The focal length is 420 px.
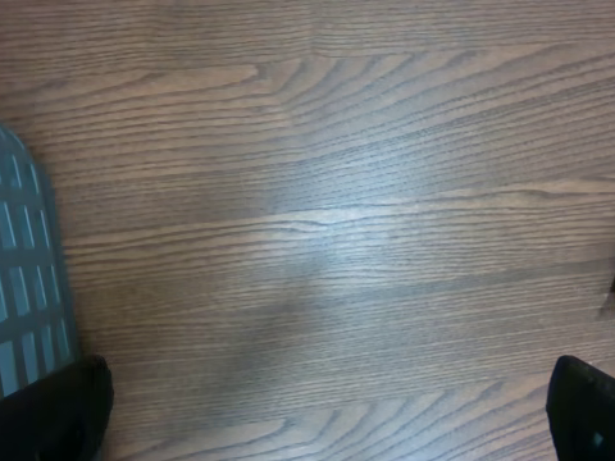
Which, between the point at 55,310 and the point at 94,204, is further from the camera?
the point at 94,204

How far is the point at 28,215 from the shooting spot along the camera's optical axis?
270 mm

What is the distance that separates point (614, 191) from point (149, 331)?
410 mm

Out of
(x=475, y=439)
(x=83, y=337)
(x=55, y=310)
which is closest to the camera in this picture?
(x=55, y=310)

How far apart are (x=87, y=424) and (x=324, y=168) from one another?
0.271 meters

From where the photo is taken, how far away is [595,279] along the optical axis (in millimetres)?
352

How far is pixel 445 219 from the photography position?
343 millimetres

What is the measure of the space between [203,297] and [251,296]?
0.123 ft

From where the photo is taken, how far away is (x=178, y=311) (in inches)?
12.82

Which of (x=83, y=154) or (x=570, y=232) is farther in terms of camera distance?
(x=570, y=232)

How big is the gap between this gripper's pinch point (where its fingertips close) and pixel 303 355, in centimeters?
24.6

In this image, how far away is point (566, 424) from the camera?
3.06 inches

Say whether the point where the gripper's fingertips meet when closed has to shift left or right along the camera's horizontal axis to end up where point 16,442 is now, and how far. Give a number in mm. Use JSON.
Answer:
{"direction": "left", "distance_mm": 52}

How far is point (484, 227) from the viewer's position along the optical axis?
34.5cm

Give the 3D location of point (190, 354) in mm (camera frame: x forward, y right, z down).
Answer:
(325, -91, 96)

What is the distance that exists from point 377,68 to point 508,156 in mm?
134

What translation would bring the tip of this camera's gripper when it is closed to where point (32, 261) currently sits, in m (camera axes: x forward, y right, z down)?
(0.163, -0.170, -0.015)

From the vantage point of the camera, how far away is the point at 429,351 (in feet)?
1.114

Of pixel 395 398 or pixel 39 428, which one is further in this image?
pixel 395 398

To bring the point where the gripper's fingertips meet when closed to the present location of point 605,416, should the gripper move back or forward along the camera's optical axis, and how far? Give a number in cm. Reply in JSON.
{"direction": "back", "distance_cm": 2.7}

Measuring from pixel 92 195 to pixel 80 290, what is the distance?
0.073m

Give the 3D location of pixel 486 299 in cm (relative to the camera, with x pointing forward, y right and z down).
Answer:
(34.4, 15.1, 5.8)

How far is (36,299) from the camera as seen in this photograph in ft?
0.837

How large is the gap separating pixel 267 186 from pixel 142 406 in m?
0.195

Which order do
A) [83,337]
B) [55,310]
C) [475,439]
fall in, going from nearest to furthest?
1. [55,310]
2. [83,337]
3. [475,439]

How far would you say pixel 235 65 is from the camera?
334 millimetres

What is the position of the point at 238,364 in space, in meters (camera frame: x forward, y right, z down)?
(0.328, -0.053, 0.105)
